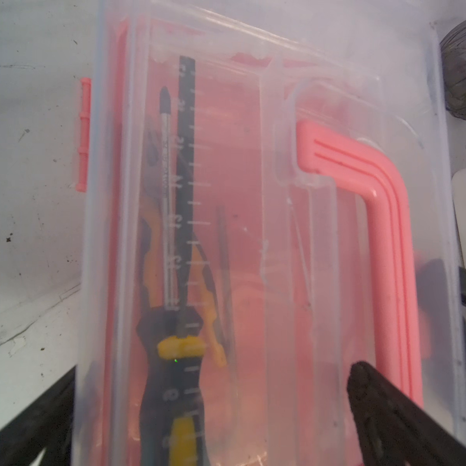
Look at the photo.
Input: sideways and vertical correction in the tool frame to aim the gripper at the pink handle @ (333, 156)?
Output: 3.9 cm right; 6.7 cm up.
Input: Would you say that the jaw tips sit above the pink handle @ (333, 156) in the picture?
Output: No.
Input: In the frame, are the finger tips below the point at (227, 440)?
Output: No.
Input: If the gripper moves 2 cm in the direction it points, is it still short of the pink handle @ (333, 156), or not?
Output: Yes.
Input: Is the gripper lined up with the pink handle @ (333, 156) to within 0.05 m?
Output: No.
